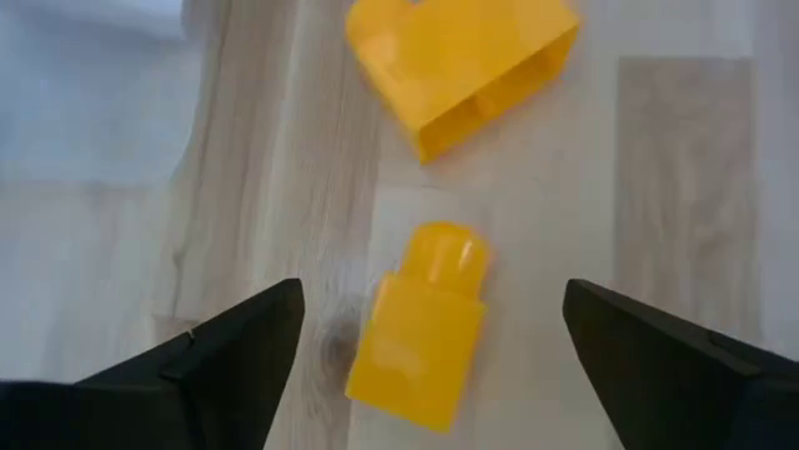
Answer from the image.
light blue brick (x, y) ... light blue brick not visible
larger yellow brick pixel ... (462, 63)
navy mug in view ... NO
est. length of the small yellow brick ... 6.3 cm
